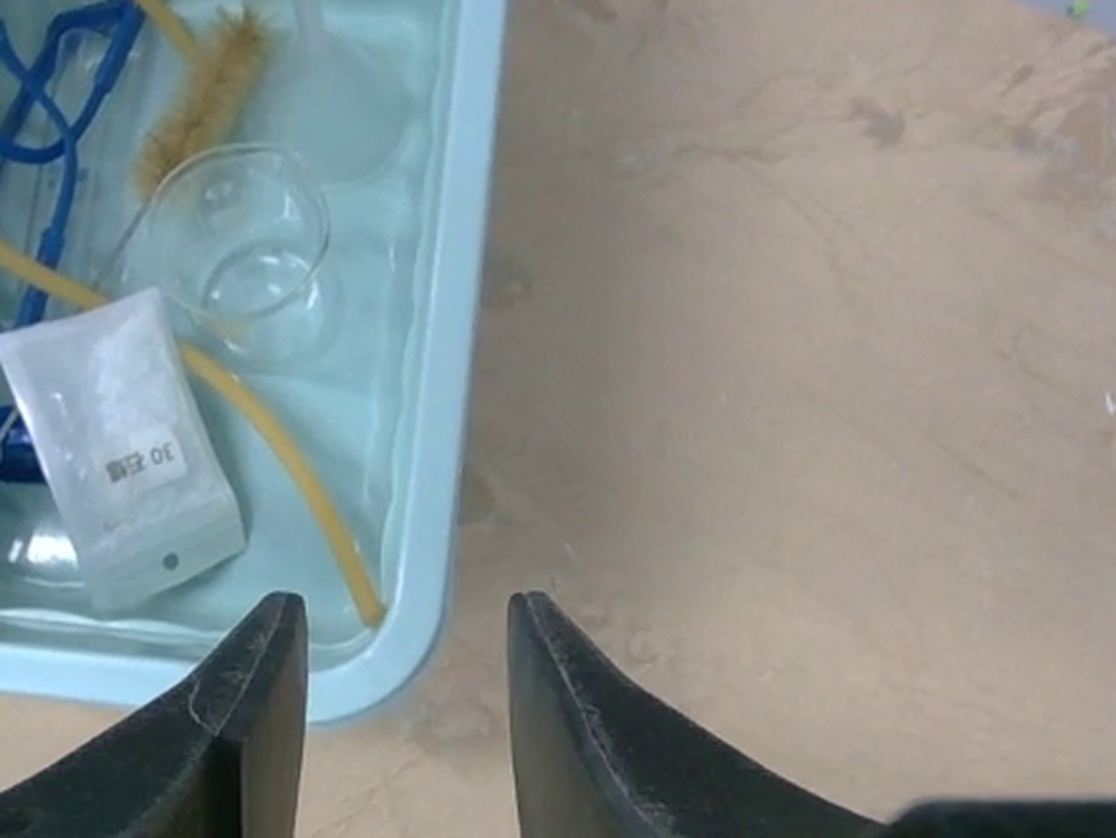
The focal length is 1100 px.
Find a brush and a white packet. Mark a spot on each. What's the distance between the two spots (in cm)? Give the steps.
Brush: at (228, 64), depth ~ 40.6 cm
White packet: at (94, 374), depth ~ 36.1 cm
Gap across the image ~ 12.6 cm
Depth gap = 40.6 - 36.1 = 4.5 cm
Straight-line distance = sqrt(gap across the image**2 + depth gap**2) = sqrt(12.6**2 + 4.5**2) = 13.4 cm
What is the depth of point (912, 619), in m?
0.389
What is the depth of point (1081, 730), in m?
0.382
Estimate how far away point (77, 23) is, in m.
0.416
